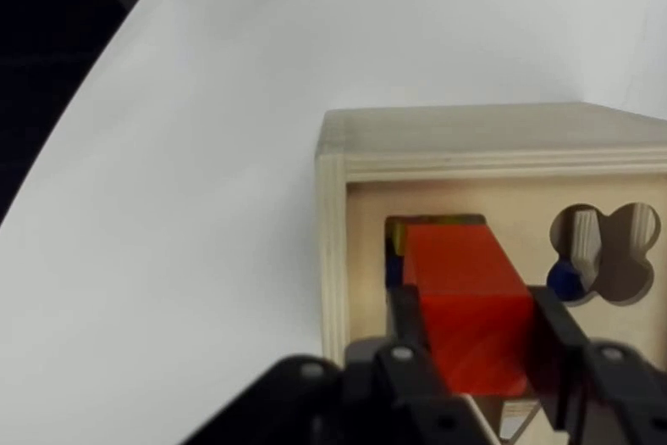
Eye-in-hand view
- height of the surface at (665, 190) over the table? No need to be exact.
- Its height is 5 inches.
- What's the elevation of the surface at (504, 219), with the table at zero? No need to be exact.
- It's 5 inches up.
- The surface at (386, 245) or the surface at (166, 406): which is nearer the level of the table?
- It's the surface at (166, 406).
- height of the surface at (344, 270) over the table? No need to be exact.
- Its height is 6 inches.
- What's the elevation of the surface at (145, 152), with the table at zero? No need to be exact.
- Its height is 0 inches.
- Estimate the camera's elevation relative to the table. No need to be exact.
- The camera is at 13 inches.
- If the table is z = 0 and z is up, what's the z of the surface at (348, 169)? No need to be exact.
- Its height is 6 inches.
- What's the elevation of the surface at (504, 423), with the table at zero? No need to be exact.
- Its height is 5 inches.
